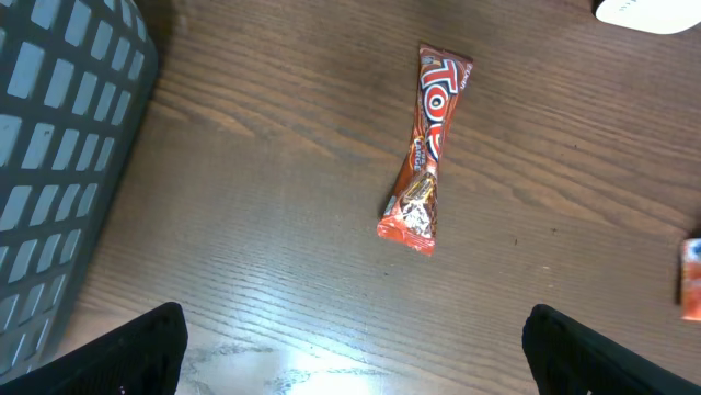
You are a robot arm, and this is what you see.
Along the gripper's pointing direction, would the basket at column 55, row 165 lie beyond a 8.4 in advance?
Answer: no
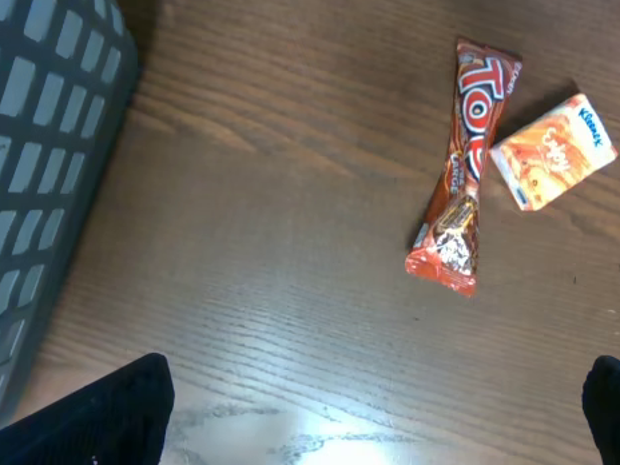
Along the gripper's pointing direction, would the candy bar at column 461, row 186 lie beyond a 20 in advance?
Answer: no
